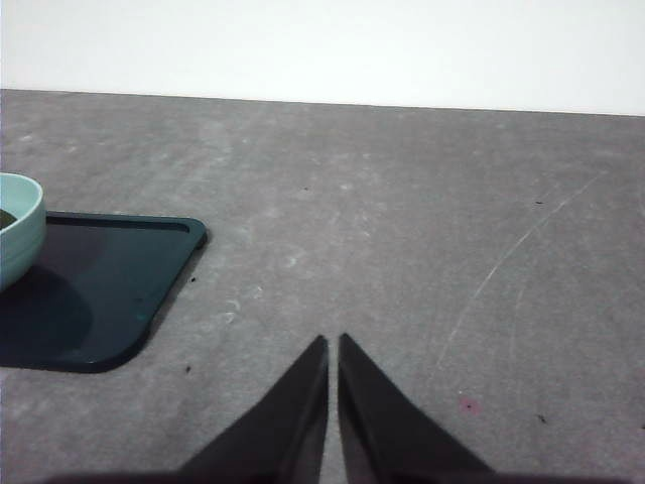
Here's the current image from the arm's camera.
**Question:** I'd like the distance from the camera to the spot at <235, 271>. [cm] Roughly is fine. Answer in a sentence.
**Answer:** The range from the camera to the spot at <235, 271> is 34 centimeters.

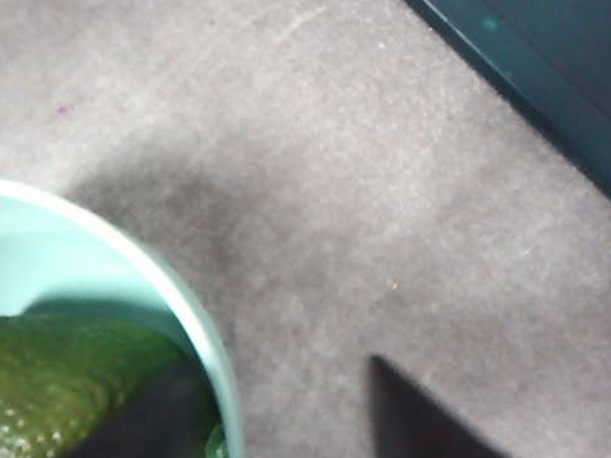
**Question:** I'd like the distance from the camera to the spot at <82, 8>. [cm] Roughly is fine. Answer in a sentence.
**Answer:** The range from the camera to the spot at <82, 8> is 17 centimeters.

